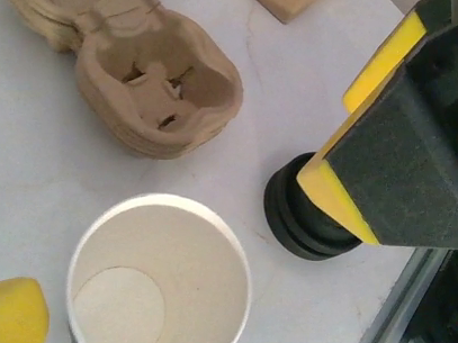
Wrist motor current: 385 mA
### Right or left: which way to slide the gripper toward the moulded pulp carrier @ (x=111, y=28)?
left

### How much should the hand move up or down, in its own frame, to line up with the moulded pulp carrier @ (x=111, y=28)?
5 millimetres up

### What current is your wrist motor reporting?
385 mA

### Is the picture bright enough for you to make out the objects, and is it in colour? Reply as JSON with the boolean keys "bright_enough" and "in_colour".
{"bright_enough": true, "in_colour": true}

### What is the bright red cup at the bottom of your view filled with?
The cup is white rather than red, and it looks empty.

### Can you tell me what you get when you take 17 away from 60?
43

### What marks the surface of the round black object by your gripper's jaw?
Ridges or grooves around its side

